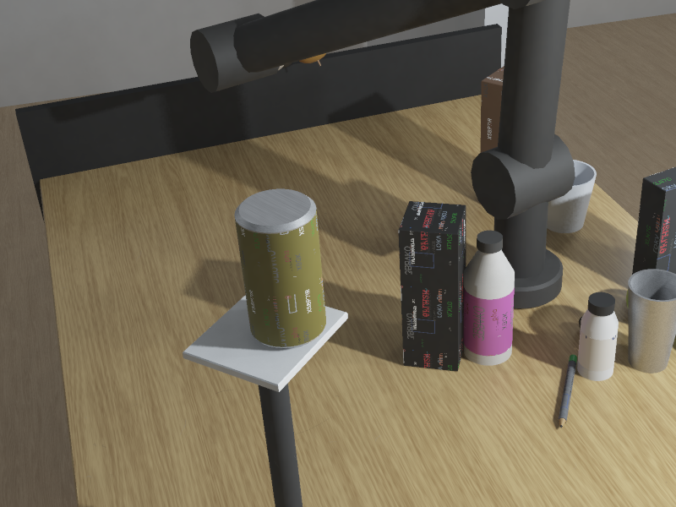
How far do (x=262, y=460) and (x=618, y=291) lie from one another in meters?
0.542

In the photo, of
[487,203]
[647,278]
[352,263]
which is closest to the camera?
[647,278]

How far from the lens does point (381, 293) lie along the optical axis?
138.6cm

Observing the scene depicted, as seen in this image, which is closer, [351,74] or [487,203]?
[487,203]

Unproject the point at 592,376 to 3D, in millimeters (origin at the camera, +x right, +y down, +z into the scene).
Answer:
(303, 146, 1205)

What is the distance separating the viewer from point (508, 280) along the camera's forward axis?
118.6cm

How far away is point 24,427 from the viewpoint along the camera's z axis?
2343mm

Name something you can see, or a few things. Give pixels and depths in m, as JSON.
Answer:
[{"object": "bottle", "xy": [598, 338], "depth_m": 1.173}, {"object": "pen", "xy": [567, 390], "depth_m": 1.182}, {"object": "box", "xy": [433, 284], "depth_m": 1.175}, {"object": "can", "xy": [281, 267], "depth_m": 0.806}]

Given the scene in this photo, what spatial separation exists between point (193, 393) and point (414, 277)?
30.6 centimetres

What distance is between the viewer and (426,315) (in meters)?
1.202

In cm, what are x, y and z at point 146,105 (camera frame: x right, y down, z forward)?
(-32.4, -25.1, 171.9)

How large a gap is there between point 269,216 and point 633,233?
0.825 m

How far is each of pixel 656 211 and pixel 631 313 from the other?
0.158 m

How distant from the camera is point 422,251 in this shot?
1.153 metres

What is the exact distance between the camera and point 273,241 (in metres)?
0.793

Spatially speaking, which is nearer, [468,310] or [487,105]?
[468,310]

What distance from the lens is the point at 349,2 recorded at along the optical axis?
1.249m

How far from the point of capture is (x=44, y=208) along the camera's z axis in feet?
5.401
